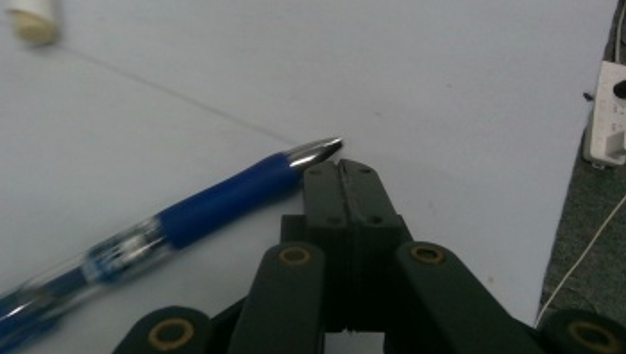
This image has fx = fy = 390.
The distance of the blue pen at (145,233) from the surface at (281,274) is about 5.7 cm.
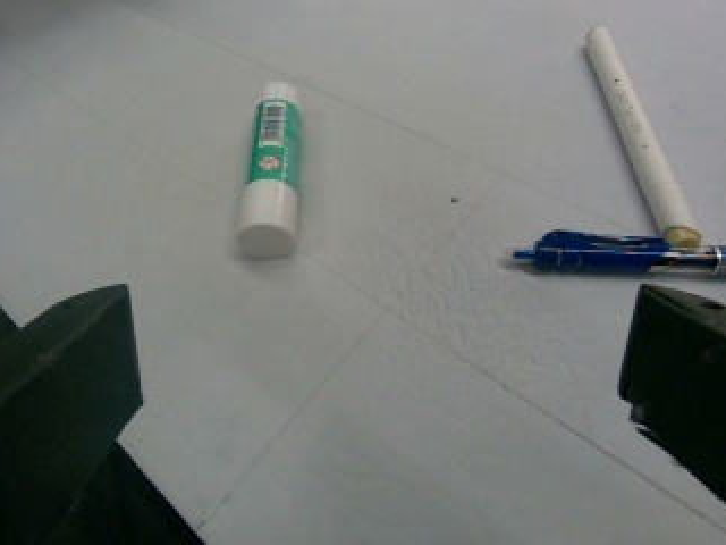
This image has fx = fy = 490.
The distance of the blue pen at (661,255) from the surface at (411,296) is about 9.9 cm.
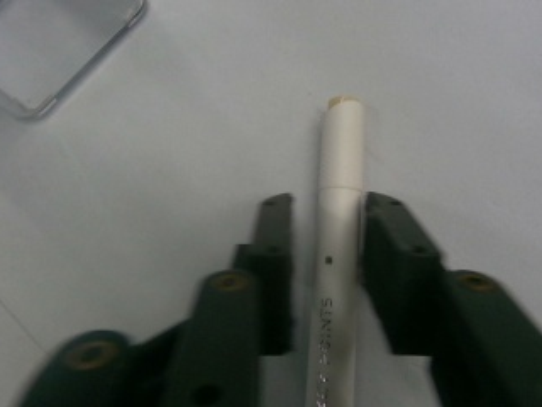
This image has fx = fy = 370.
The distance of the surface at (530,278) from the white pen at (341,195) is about 6.3 cm.
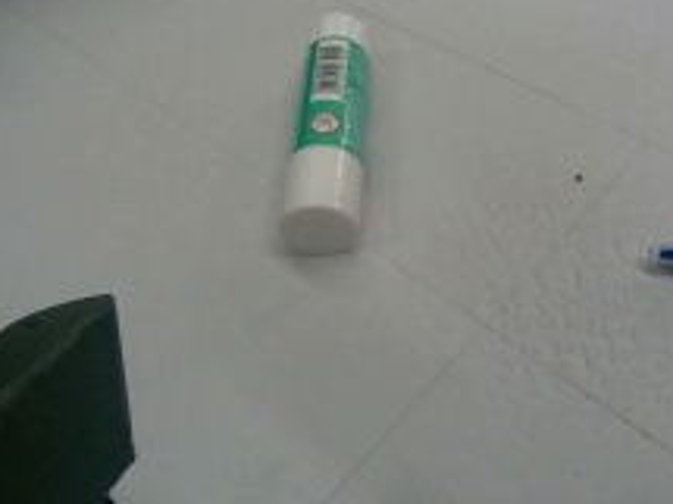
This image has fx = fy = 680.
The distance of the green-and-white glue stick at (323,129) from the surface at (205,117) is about 7.6 cm.
